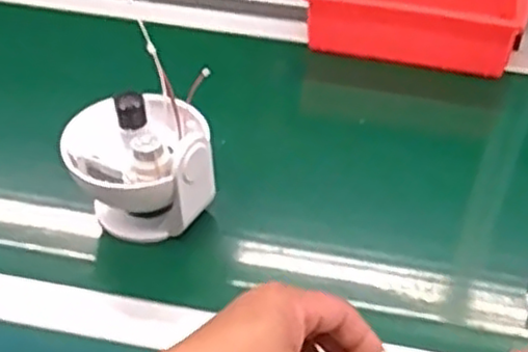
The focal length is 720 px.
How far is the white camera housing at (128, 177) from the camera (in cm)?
60.7
